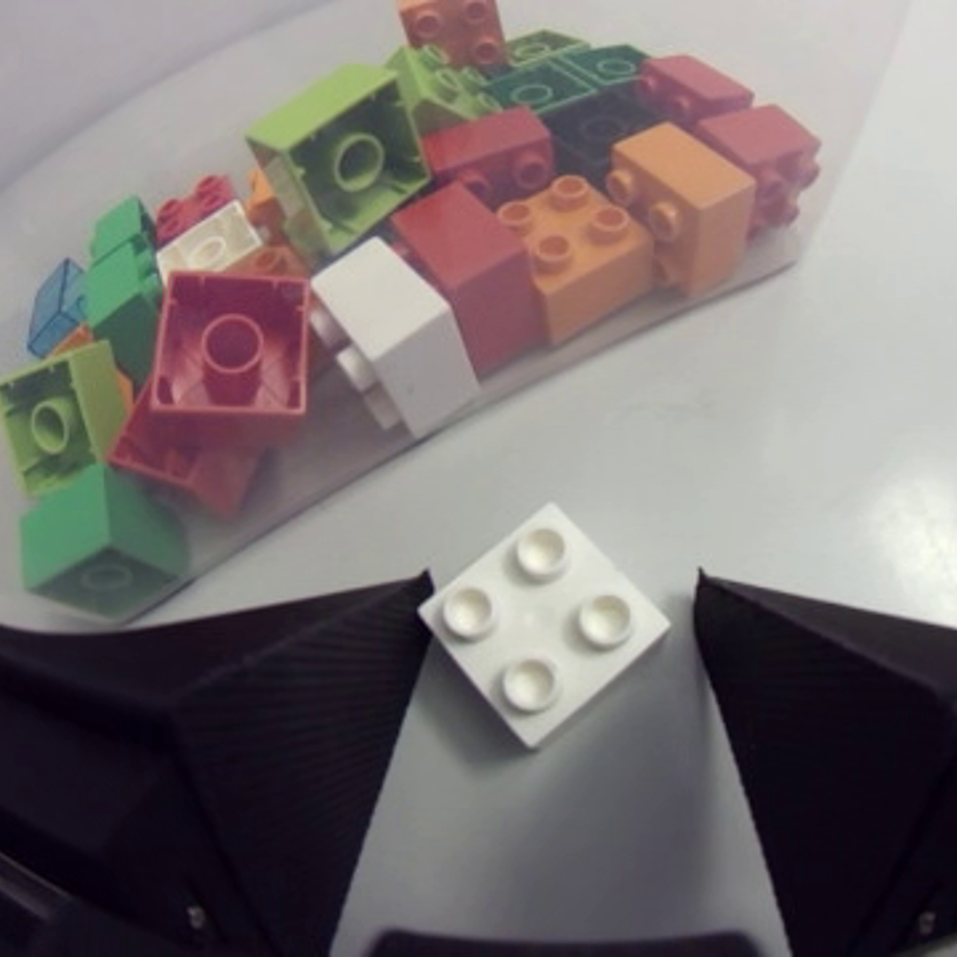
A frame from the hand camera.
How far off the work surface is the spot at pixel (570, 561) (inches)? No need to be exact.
1 inch
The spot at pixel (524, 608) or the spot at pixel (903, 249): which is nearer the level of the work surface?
The spot at pixel (903, 249)
